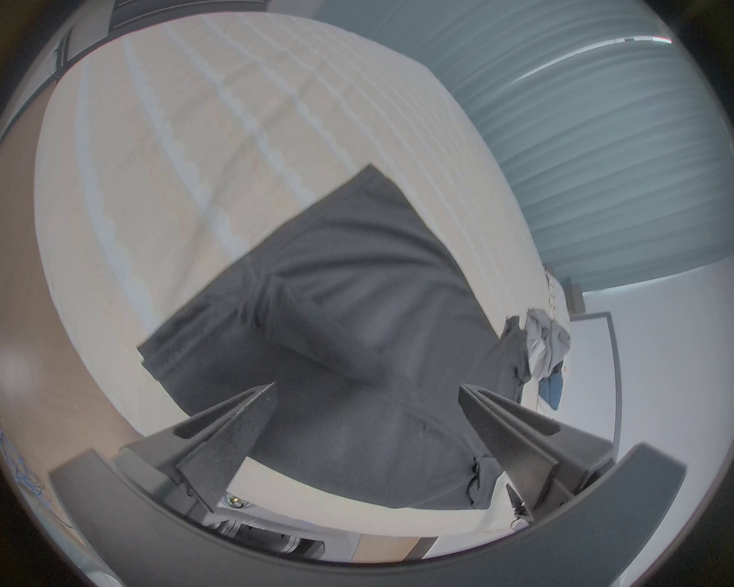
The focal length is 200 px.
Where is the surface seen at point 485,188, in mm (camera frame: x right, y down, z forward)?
(374, -328, 515)

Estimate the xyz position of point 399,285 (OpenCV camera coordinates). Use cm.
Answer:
(3.6, -0.9, 20.7)

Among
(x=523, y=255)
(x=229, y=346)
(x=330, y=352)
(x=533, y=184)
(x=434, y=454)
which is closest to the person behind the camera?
(x=229, y=346)

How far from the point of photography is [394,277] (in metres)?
0.205

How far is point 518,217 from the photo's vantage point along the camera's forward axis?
0.784 metres

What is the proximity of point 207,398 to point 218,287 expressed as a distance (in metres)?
0.075

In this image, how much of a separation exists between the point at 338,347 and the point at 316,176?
163 millimetres

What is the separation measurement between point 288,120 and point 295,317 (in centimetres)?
21.2

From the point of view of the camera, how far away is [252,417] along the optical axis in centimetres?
6.9

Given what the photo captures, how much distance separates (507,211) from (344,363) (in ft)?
2.802

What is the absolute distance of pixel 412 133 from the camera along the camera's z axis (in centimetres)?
31.4

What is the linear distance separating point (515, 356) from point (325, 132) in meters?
0.545

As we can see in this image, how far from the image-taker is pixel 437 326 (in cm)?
23.1

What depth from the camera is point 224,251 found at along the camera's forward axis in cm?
12.2

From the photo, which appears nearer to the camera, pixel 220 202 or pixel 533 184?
pixel 220 202

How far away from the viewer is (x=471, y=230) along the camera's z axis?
36.0 centimetres

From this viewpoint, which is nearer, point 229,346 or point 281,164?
point 229,346

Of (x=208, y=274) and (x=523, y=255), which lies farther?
(x=523, y=255)

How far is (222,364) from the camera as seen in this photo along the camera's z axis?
0.354 feet

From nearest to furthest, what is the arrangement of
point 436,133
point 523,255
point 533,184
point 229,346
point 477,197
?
point 229,346, point 436,133, point 477,197, point 523,255, point 533,184

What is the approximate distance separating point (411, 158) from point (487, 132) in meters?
1.161

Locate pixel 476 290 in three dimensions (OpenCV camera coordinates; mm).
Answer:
(197, -6, 325)

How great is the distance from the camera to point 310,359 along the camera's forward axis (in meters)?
0.140
